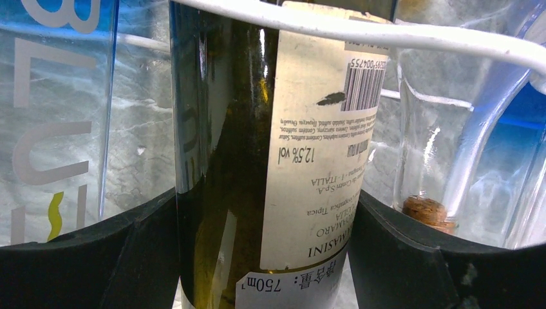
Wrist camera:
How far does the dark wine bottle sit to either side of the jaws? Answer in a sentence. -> Measured left/right from the fingertips, the dark wine bottle sits 0.6 cm to the right.
